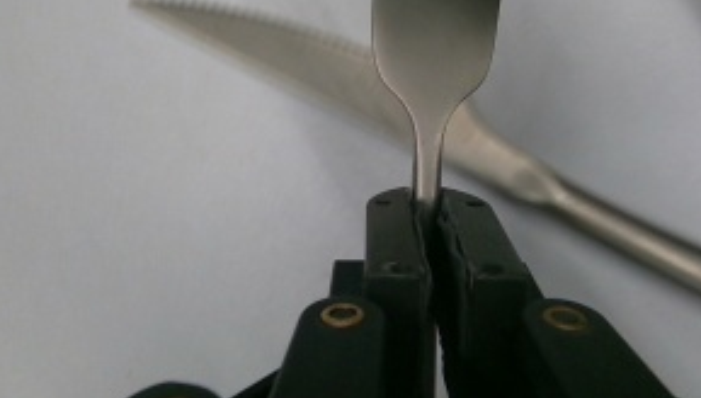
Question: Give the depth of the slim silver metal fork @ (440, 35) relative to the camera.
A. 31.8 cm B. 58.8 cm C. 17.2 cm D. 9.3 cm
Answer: D

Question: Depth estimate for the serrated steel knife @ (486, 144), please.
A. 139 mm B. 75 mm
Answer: A

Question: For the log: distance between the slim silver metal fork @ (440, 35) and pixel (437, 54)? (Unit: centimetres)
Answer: 0.3 cm.

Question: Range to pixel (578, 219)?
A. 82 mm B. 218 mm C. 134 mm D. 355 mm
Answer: C

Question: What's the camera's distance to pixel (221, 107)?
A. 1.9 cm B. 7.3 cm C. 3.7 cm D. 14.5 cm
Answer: D

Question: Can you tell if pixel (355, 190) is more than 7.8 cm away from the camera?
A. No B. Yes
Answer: B

